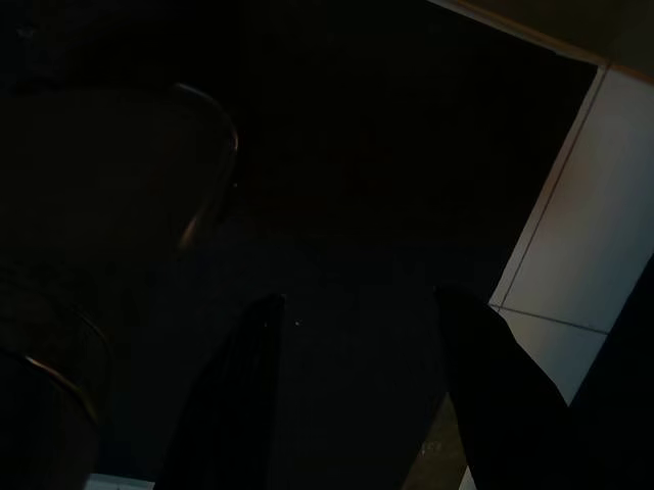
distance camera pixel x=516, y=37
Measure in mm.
612 mm
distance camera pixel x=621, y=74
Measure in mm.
663 mm
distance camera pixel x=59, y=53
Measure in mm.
541 mm
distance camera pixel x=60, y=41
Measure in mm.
539 mm
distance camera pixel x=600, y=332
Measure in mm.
813 mm
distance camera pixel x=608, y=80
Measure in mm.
660 mm
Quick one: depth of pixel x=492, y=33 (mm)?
607 mm
